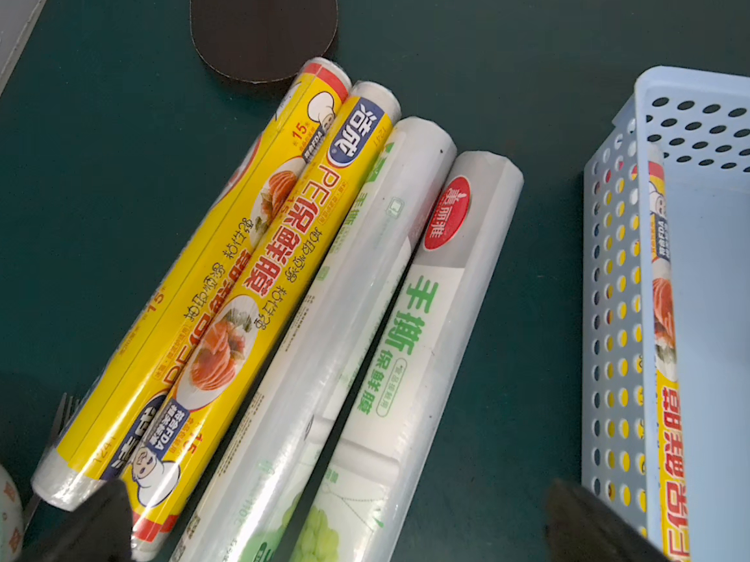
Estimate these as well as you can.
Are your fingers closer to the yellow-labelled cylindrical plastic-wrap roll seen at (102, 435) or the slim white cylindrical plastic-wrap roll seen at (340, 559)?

the slim white cylindrical plastic-wrap roll

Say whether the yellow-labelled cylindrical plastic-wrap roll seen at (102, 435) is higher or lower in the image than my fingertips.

higher

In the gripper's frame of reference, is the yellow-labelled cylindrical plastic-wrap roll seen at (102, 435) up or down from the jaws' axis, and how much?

down: 0.102 m

